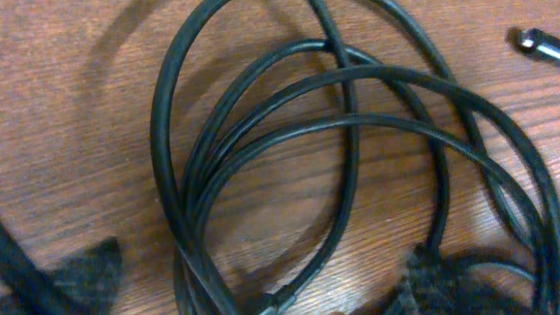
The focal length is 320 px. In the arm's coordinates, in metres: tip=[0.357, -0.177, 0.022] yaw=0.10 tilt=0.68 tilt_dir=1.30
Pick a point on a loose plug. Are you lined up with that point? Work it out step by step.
Loose plug: pixel (545, 45)
Spot straight below the gripper: (248, 242)
Offset right in the picture ≈ 0.171 m
Offset up in the picture ≈ 0.106 m
Picture right, in the arm's axes = (cos(yaw), sin(yaw)) = (cos(0.10), sin(0.10)) = (0.995, 0.100)
Picture up, in the arm's axes = (-sin(yaw), cos(yaw)) = (-0.100, 0.995)
Move = offset right × picture right + offset up × picture up = 0.171 × (0.995, 0.100) + 0.106 × (-0.100, 0.995) = (0.160, 0.123) m
Target = tip + move = (0.357, -0.177) + (0.160, 0.123) = (0.517, -0.054) m
Length of the move = √(0.160² + 0.123²) = 0.202 m
Lined up (within 0.02 m)? 0.202 ≥ 0.02, so no
